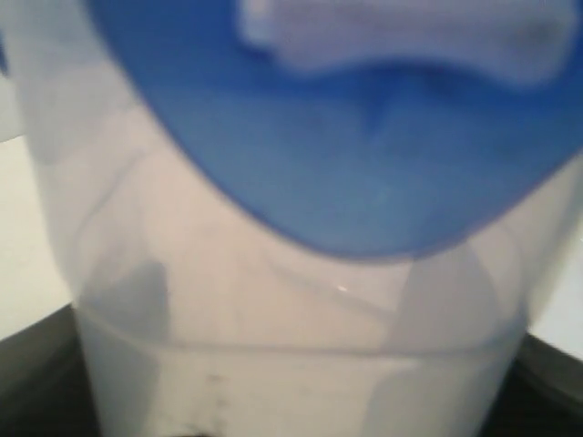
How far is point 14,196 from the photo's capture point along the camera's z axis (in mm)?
338

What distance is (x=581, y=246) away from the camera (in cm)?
39.1
